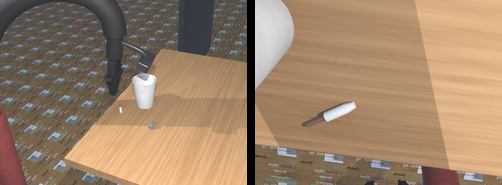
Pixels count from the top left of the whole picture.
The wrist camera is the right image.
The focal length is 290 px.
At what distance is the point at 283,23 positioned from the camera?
0.612ft

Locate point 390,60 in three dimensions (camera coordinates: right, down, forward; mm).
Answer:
(9, -23, 214)

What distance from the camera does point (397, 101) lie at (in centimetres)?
22.6

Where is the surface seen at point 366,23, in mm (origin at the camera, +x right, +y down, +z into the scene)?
(-8, -49, 205)

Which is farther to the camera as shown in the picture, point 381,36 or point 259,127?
point 259,127

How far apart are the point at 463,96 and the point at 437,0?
0.074 meters

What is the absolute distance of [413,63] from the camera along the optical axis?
213 millimetres

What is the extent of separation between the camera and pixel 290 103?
0.766 ft

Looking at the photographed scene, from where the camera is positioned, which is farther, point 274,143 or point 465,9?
point 274,143

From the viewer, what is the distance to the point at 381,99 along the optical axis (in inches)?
8.92

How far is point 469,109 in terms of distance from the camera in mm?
224

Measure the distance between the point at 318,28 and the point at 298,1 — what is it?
0.074 ft

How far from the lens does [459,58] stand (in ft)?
0.688

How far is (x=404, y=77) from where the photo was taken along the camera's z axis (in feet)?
0.717

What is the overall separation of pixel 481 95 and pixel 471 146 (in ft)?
0.149

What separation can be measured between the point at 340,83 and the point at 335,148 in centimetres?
6.0

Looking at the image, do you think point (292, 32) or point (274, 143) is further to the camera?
point (274, 143)

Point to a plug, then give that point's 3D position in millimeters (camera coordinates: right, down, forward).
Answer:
[334, 113], at (-34, 17, 225)
